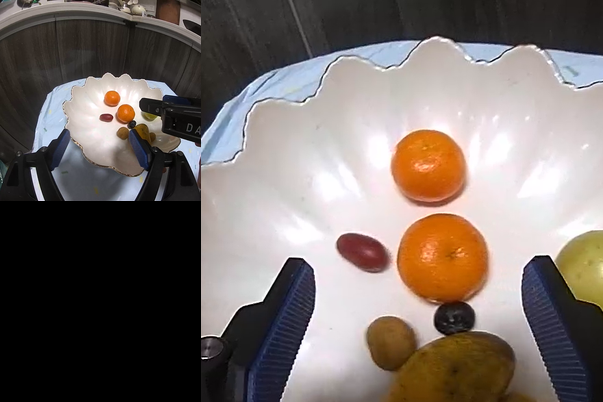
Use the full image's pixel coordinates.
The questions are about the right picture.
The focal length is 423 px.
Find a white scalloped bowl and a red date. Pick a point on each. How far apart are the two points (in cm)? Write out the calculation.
White scalloped bowl: at (247, 175), depth ≈ 24.5 cm
Red date: at (362, 252), depth ≈ 23.1 cm
Offset across the image ≈ 8.5 cm
Depth offset = 24.5 - 23.1 = 1.4 cm
Distance = √(offset across the image² + depth offset²) = √(8.5² + 1.4²) = 8.6 cm
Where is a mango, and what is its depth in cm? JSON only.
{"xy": [446, 401], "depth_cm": 15.6}
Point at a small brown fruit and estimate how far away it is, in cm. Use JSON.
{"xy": [391, 341], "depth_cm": 19.3}
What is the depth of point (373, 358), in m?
0.200
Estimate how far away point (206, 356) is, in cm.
7.1
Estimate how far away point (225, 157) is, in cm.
32.3
